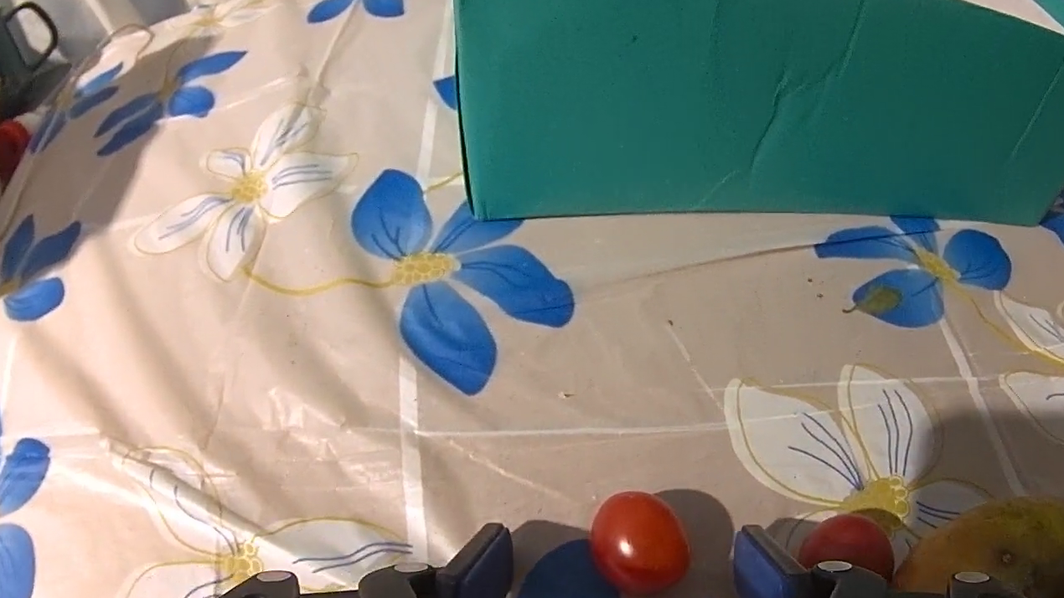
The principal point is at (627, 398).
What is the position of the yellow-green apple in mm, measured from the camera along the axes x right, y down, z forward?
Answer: (92, 42, 115)
